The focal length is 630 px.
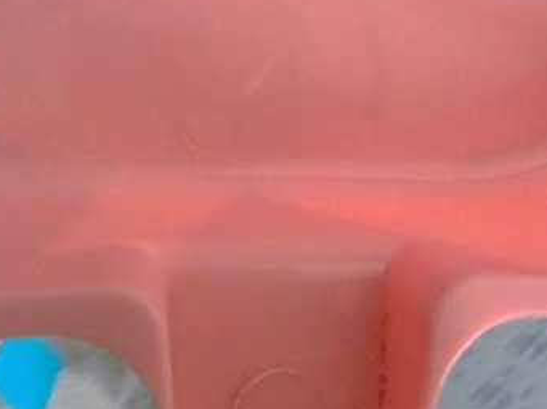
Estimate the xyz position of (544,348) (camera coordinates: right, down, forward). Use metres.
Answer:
(0.338, 0.180, 0.782)

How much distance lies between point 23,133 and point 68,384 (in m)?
0.457

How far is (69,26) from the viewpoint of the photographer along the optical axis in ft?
0.261

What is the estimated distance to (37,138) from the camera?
83 millimetres

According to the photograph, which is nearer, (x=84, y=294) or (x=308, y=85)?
(x=84, y=294)

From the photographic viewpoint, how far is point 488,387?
81.5cm

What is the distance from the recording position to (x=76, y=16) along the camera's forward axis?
0.079m

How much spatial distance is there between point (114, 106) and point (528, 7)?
57 mm

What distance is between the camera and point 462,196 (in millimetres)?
79

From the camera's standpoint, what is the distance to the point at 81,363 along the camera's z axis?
50.9cm

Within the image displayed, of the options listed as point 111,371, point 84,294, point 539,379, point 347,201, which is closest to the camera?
point 84,294

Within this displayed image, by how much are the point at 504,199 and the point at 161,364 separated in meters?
0.047

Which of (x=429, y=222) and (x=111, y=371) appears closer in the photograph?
(x=429, y=222)

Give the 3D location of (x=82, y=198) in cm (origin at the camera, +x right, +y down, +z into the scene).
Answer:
(-2.4, -0.1, 7.8)

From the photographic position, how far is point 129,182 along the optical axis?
82 mm

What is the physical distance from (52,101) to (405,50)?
4.7 cm

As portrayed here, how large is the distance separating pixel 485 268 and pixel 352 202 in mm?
21

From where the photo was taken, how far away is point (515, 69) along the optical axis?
0.283 ft

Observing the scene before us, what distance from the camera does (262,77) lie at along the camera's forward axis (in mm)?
84

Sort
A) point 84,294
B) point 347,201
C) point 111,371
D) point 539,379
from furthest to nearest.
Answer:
point 539,379 → point 111,371 → point 347,201 → point 84,294

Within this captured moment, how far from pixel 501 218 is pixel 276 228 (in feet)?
0.088

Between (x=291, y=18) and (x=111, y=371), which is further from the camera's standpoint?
(x=111, y=371)

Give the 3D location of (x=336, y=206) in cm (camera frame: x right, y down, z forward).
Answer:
(0.7, 0.0, 7.4)
